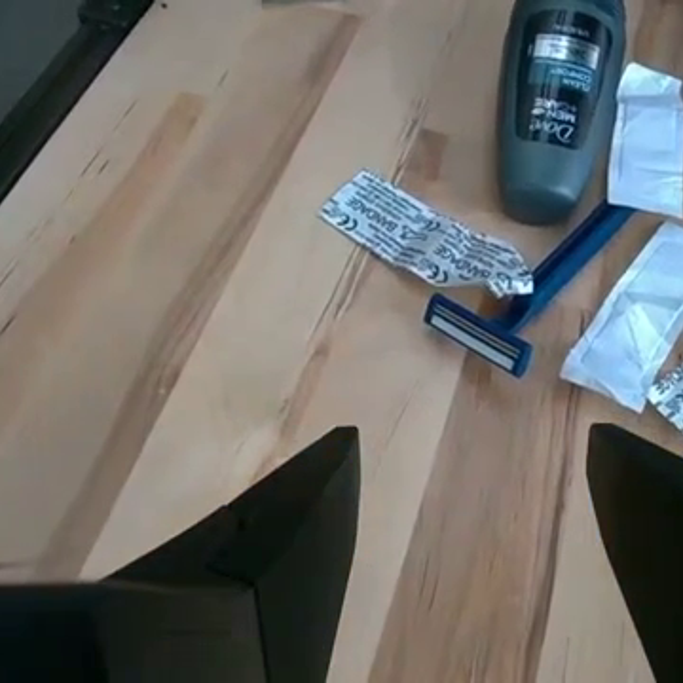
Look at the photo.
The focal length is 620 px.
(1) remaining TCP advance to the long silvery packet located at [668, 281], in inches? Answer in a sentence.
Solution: Along where the gripper points, the separation between its tips and the long silvery packet located at [668, 281] is 4.7 in.
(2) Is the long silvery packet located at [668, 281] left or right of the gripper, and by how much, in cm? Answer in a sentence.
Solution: The horizontal offset in the image from the tool tip to the long silvery packet located at [668, 281] is 7.7 cm right.
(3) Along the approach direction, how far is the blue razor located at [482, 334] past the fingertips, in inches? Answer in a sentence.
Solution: The forward distance from the fingertips along the approach axis to the blue razor located at [482, 334] is 3.4 in.
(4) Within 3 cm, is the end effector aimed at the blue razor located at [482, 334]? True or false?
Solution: True
